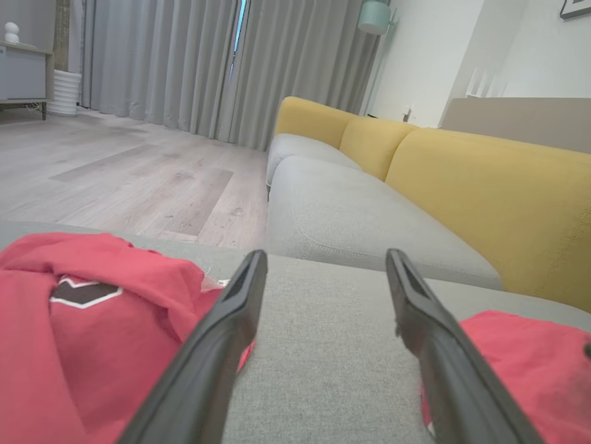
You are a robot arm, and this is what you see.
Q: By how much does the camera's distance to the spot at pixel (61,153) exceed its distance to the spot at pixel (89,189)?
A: 0.37 m
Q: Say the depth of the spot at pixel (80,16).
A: 2.99 m
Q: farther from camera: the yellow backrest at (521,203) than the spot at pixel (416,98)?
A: no
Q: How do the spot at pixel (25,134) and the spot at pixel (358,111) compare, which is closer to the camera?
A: the spot at pixel (25,134)
